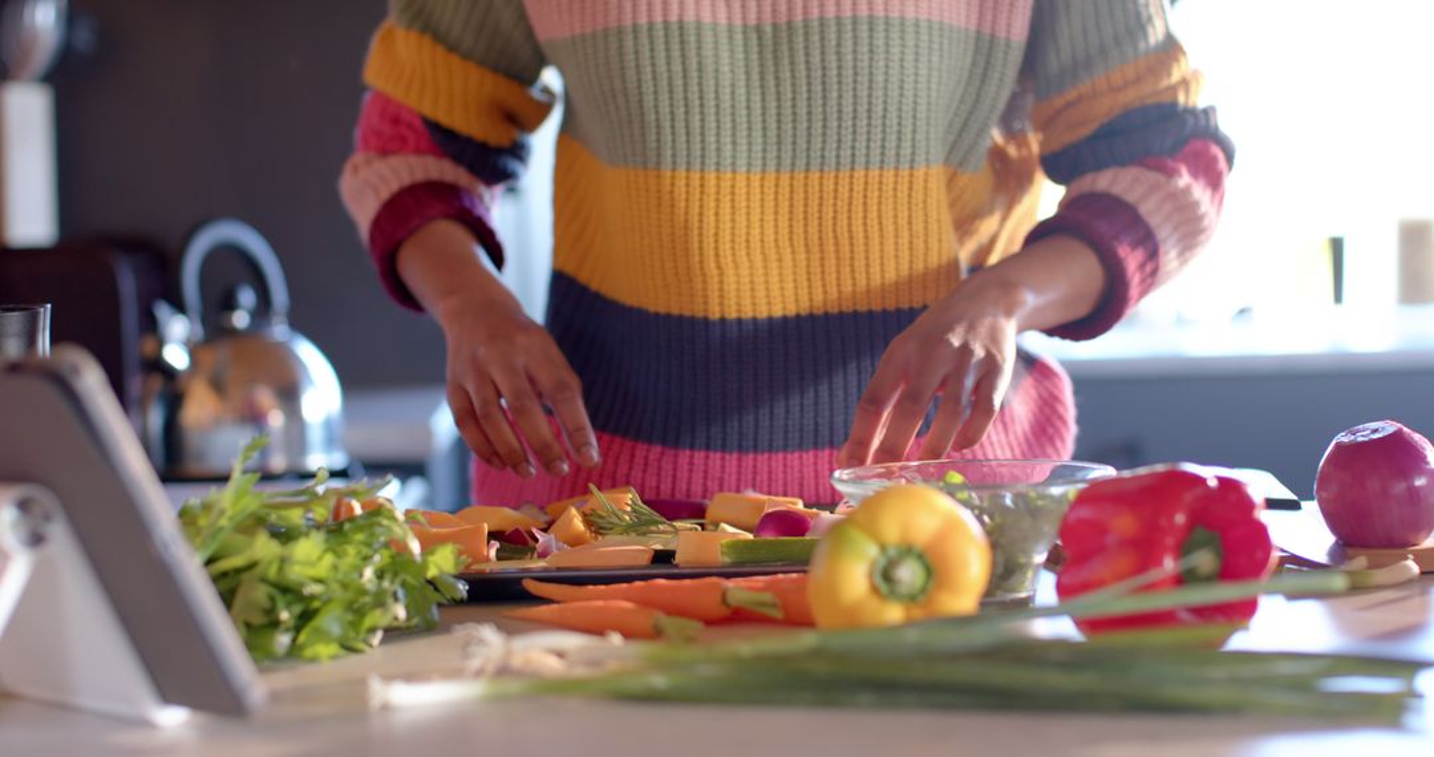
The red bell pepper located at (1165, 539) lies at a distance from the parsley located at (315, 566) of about 401 mm.
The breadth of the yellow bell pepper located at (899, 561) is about 85 mm.
